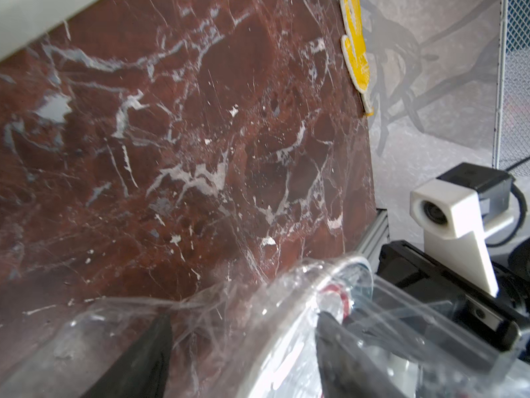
(1) How far is it from the fingertips to the plastic wrap at [236, 309]? Tell me briefly.
Solution: Roughly 18.1cm.
